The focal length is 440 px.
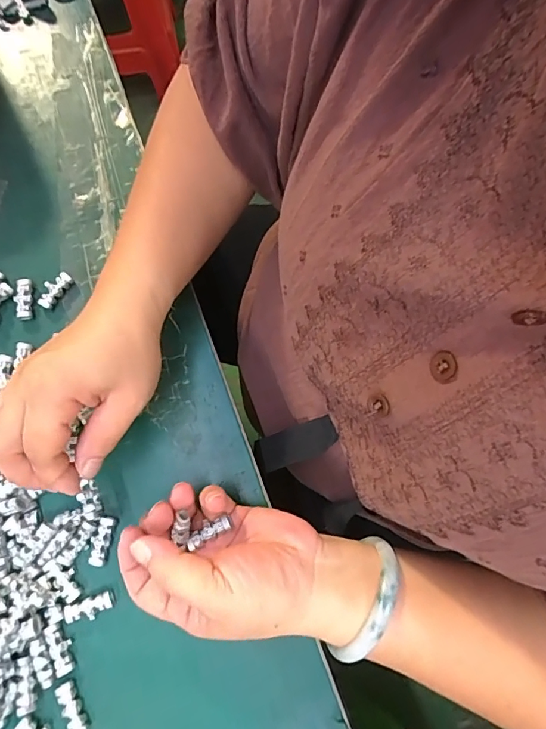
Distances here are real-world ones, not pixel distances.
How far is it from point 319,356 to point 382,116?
0.122 meters

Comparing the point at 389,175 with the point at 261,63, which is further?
the point at 261,63

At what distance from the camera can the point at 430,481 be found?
210 mm

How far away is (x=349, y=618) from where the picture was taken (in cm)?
23.0

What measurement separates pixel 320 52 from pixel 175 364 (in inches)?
8.29

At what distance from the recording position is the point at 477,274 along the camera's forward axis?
0.577ft

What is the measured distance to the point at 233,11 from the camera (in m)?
0.260

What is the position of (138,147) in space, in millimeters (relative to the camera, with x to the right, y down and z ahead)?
(-113, -182, 367)

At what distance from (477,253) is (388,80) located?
0.081 metres

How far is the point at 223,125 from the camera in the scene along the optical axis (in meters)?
0.283

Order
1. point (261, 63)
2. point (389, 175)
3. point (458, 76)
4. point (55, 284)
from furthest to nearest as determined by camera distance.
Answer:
point (55, 284) → point (261, 63) → point (389, 175) → point (458, 76)

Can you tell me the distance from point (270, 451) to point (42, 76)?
0.376 m

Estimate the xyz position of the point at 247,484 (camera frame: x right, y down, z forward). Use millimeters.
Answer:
(-18, 83, 305)

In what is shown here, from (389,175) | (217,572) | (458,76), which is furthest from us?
(217,572)

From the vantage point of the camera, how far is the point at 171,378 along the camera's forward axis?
0.322 m

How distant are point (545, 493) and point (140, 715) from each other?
0.897 ft

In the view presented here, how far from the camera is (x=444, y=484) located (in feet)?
0.665

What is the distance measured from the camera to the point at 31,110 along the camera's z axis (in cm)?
37.1

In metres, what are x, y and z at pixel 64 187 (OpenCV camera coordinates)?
(-0.170, -0.144, 0.357)

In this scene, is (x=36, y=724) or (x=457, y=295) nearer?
(x=457, y=295)

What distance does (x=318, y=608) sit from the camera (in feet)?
0.749

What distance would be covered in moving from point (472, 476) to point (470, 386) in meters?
0.039

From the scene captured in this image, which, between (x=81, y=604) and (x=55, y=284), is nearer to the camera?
(x=81, y=604)
